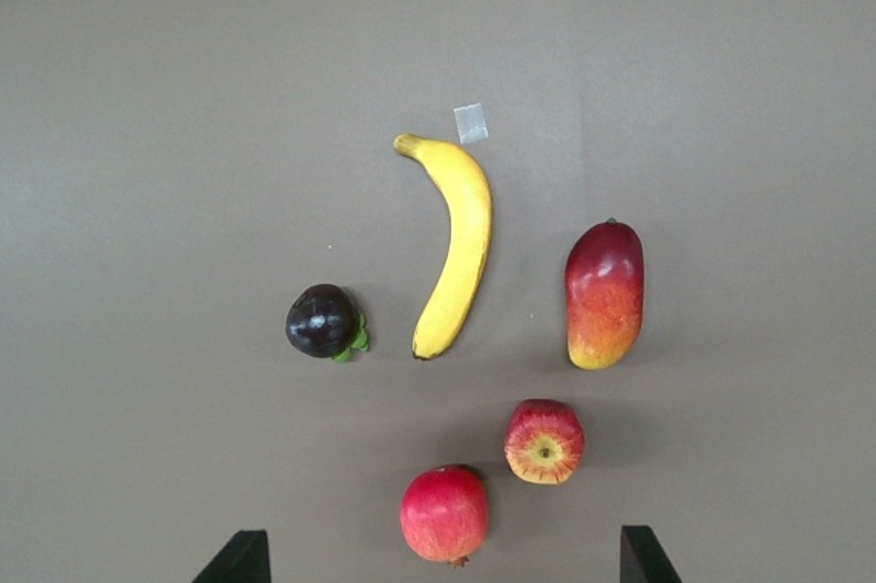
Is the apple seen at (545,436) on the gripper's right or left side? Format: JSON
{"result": "right"}

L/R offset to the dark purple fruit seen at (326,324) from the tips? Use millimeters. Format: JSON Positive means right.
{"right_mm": -121}

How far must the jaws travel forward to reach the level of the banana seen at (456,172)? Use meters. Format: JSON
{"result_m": 0.330}

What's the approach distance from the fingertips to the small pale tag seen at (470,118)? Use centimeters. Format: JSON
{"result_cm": 35.6}

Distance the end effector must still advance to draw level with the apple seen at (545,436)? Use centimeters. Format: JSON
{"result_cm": 30.5}

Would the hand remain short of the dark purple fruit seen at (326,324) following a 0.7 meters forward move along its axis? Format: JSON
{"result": false}

